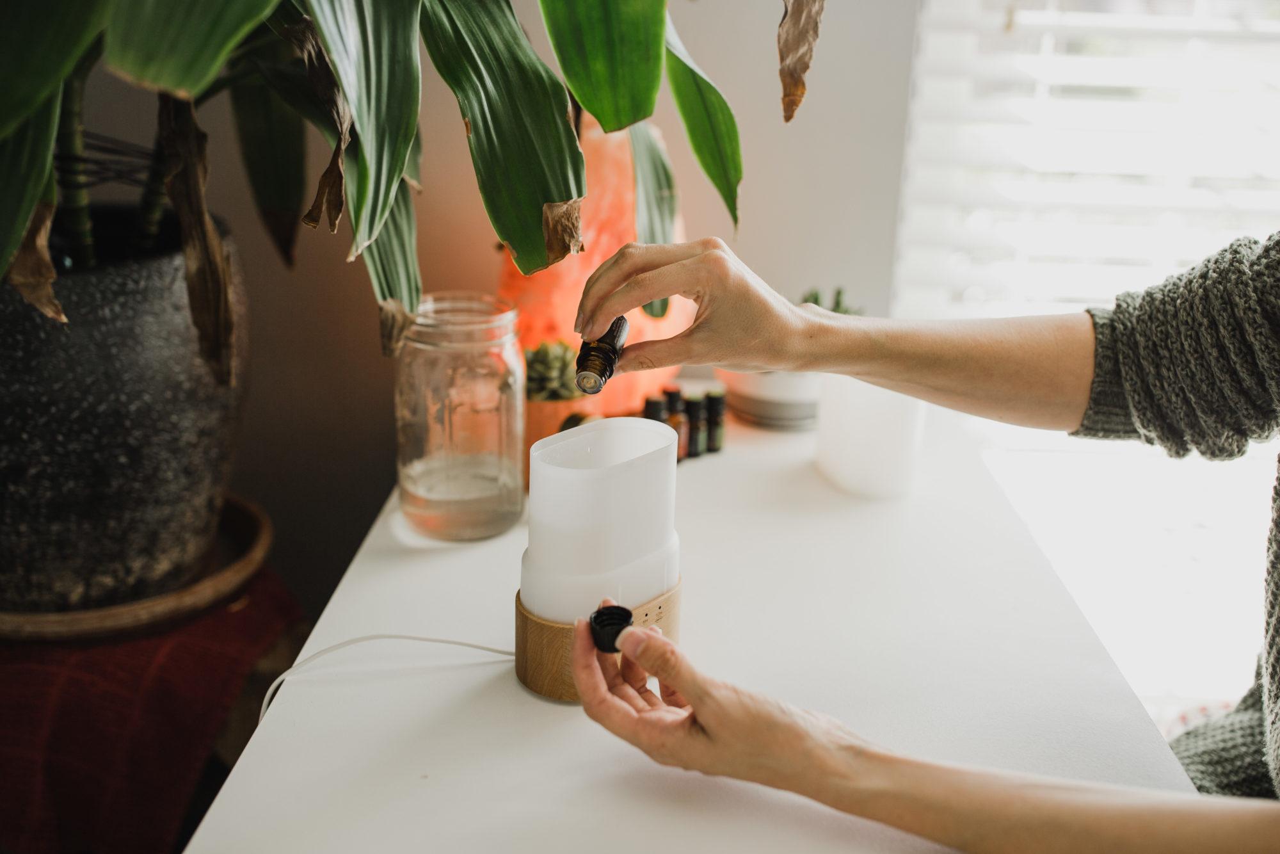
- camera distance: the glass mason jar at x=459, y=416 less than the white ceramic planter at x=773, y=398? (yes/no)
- yes
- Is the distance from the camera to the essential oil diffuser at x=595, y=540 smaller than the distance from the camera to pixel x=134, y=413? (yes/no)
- yes
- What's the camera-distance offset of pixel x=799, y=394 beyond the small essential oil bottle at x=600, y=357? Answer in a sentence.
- How much farther pixel x=799, y=394 is than the small essential oil bottle at x=600, y=357 from the camera: 37.6 centimeters.
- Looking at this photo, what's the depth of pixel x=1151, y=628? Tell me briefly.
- The depth of pixel x=1151, y=628 is 132.9 centimeters.
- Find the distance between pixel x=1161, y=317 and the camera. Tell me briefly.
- The camera is separated from pixel x=1161, y=317 by 90.8 centimeters.
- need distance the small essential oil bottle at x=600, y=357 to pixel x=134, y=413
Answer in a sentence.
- distance from the small essential oil bottle at x=600, y=357 to pixel x=134, y=413 is roughly 34.1 centimeters
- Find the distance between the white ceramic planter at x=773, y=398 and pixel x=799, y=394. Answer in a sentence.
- The vector from the white ceramic planter at x=773, y=398 to pixel x=799, y=394 has a length of 2.2 centimeters.
